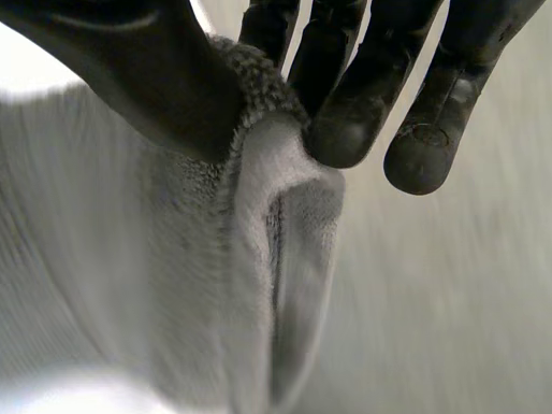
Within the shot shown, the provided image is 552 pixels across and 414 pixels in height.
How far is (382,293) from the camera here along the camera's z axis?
0.707 meters

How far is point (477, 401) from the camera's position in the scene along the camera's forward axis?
0.725 meters

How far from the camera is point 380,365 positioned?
75.5cm

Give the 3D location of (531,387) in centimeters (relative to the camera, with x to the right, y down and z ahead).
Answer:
(41.6, 29.4, 68.6)

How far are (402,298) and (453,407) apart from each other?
0.750 feet

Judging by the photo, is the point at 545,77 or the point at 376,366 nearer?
the point at 545,77

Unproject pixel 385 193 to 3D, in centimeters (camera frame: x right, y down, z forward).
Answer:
(16.7, -2.2, 64.7)

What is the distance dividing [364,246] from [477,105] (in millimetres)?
269

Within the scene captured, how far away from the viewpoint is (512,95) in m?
0.551

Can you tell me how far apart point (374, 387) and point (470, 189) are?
1.330ft

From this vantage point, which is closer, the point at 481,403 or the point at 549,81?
the point at 549,81

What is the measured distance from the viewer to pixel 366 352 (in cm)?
75.6

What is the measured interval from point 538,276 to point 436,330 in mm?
178

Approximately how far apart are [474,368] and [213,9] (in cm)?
71.2

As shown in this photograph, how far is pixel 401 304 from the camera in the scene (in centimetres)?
70.4

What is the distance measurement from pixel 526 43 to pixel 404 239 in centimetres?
31.7

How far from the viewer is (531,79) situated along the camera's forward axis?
53.8 centimetres

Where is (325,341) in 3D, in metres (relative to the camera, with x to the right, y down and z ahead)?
(0.091, 0.243, 0.772)

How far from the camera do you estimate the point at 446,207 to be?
2.060ft

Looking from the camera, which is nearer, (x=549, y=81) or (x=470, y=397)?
(x=549, y=81)

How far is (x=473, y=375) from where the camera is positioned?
0.711 m
